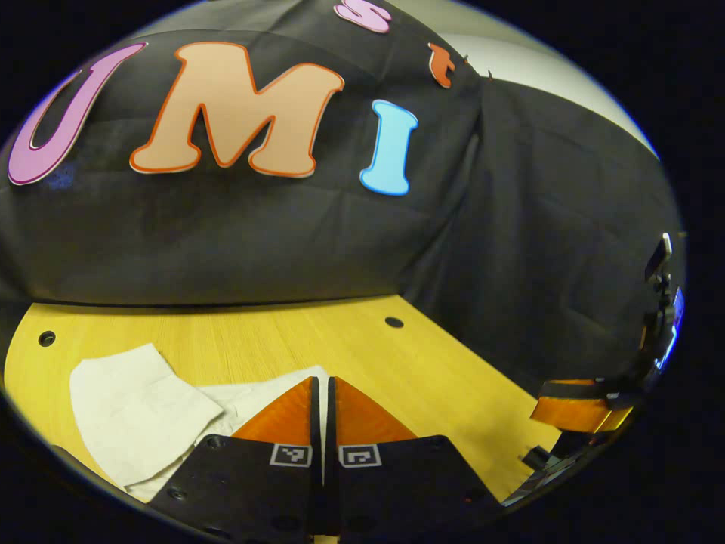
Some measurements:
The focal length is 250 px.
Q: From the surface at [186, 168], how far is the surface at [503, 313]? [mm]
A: approx. 819 mm
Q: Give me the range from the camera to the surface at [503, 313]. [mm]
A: approx. 619 mm
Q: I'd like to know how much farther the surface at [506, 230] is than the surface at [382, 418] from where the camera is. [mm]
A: approx. 505 mm
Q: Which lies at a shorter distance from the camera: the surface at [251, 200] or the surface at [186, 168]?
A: the surface at [186, 168]
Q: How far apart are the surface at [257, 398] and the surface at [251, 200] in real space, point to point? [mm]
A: approx. 337 mm
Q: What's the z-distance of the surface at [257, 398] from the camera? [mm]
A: approx. 277 mm
